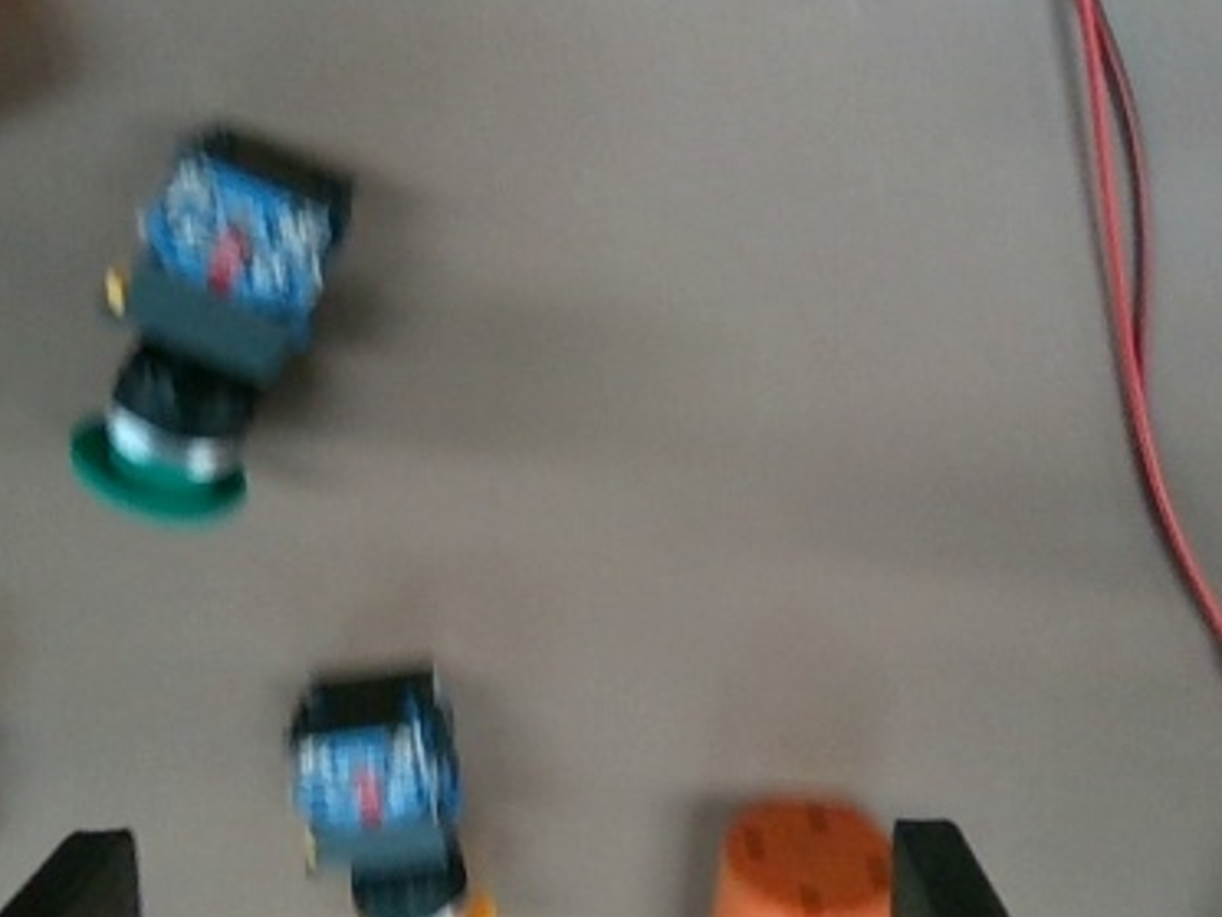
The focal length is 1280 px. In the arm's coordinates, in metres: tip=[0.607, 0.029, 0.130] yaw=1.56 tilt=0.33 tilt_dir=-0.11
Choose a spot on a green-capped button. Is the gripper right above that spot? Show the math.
Green-capped button: pixel (202, 317)
Spot straight below the gripper: (575, 397)
Error right in the picture ~ -0.072 m
Error up in the picture ~ 0.032 m
Picture right, in the arm's axes = (cos(yaw), sin(yaw)) = (cos(1.56), sin(1.56)) = (0.011, 1.000)
Picture up, in the arm's axes = (-sin(yaw), cos(yaw)) = (-1.000, 0.011)
Move = error right * picture right + error up * picture up = -0.072 * (0.011, 1.000) + 0.032 * (-1.000, 0.011) = (-0.033, -0.072) m
Target = tip + move = (0.607, 0.029) + (-0.033, -0.072) = (0.574, -0.043) m
Length of the move = sqrt((-0.033)**2 + (-0.072)**2) = 0.079 m
Lined up (within 0.02 m)? 0.079 >= 0.02, so no
